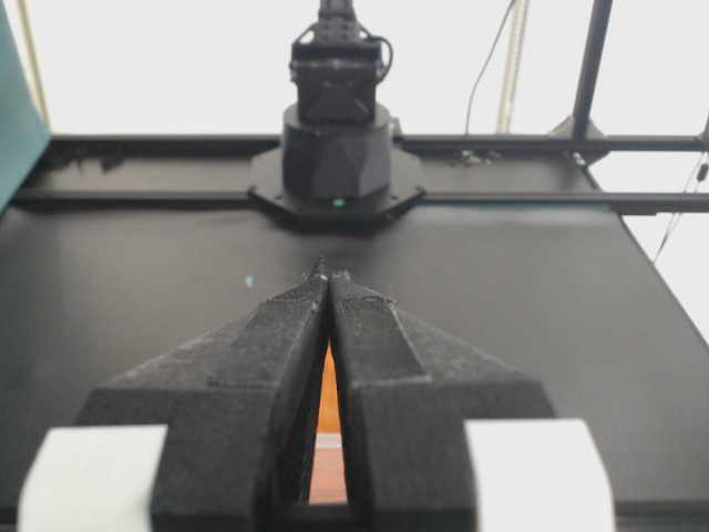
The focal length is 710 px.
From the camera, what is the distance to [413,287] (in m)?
0.696

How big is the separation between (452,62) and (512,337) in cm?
76.5

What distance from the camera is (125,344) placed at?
24.08 inches

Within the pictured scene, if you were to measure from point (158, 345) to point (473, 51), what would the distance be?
0.875 metres

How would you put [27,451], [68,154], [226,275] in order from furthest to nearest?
[68,154] → [226,275] → [27,451]

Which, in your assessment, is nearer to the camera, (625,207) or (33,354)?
(33,354)

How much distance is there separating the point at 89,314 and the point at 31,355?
2.68 inches

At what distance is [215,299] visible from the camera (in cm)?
67.1

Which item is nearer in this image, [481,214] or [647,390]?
[647,390]

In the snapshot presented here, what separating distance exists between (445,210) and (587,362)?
0.995 feet

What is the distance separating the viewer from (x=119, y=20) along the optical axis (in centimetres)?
122.5

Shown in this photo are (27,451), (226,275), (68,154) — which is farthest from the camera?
(68,154)

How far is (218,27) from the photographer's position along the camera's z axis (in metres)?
1.235

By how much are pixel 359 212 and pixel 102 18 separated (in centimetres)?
71.2

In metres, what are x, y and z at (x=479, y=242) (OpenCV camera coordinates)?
(0.152, -0.021, 0.779)

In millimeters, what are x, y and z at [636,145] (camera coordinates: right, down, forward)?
(437, -172, 1043)

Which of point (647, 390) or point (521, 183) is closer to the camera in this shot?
point (647, 390)

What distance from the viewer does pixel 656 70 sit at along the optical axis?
4.081ft

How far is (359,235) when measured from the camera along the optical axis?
0.788 m

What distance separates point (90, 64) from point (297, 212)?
688mm

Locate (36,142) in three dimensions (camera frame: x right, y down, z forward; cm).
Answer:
(-41.2, -16.1, 94.7)

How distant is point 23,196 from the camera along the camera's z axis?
0.852 m

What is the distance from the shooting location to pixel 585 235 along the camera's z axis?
79.6 cm
